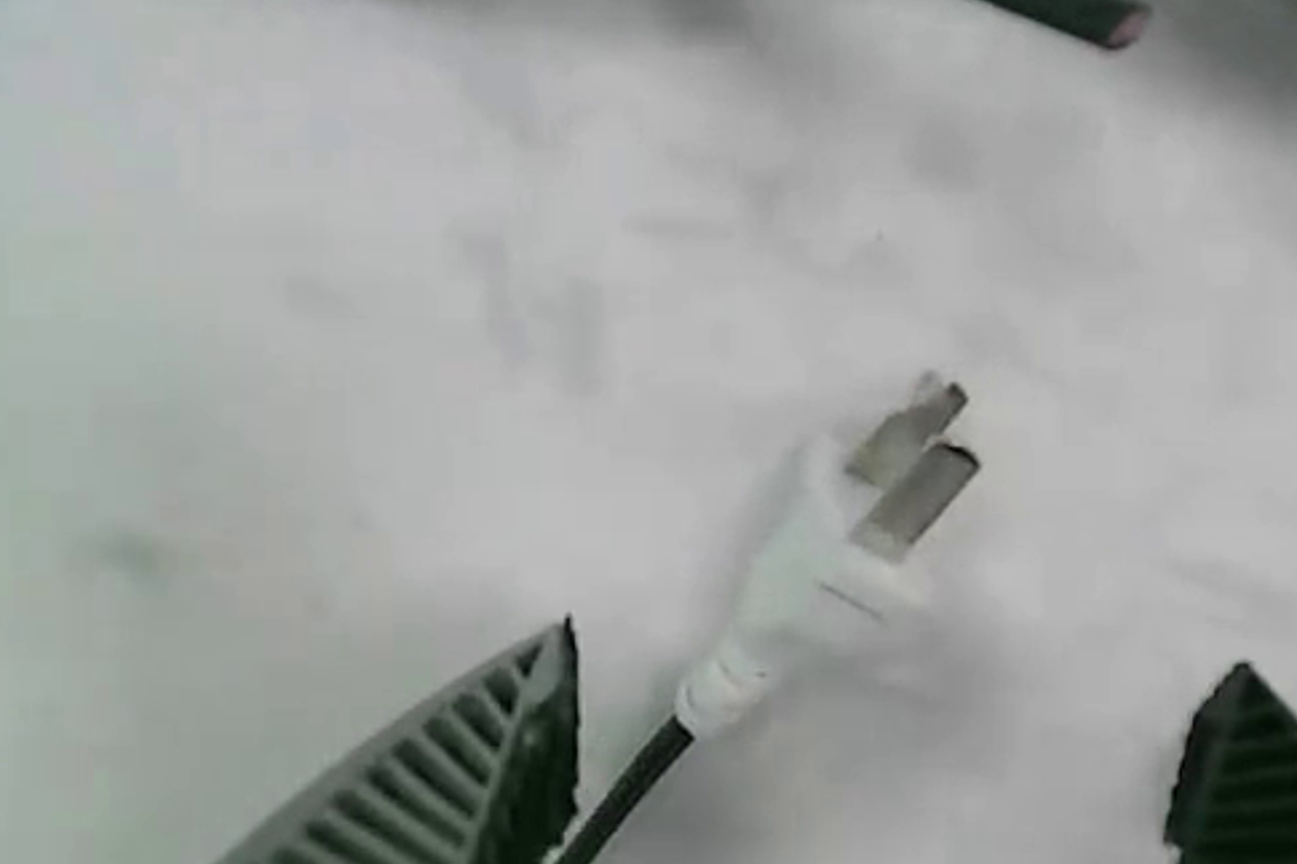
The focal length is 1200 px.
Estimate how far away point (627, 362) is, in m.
0.154
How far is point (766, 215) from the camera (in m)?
0.143
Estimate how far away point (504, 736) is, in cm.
10.7
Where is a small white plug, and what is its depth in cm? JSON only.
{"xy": [830, 587], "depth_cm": 15.8}
